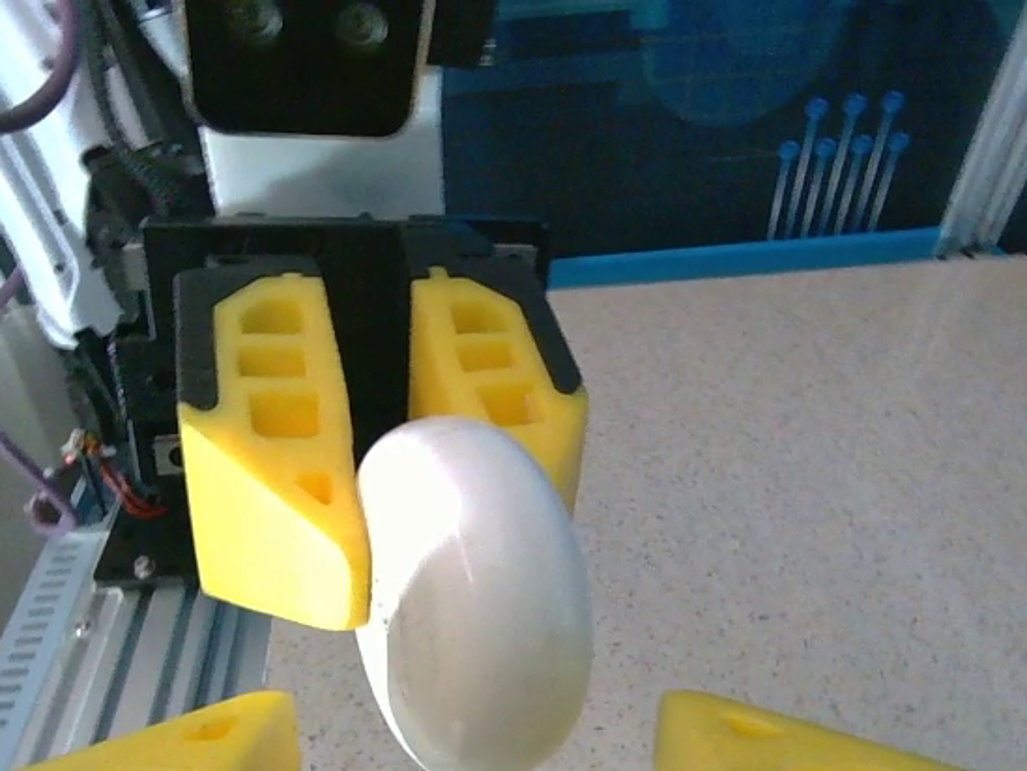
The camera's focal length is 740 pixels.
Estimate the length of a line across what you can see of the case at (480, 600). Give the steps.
Physical size ≈ 2.7 cm
Edge pixels: (373, 600), (590, 600)
Apparent size = 590 - 373 = 217 px
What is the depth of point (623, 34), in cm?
65.4
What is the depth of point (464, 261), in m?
0.149
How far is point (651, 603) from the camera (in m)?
0.447
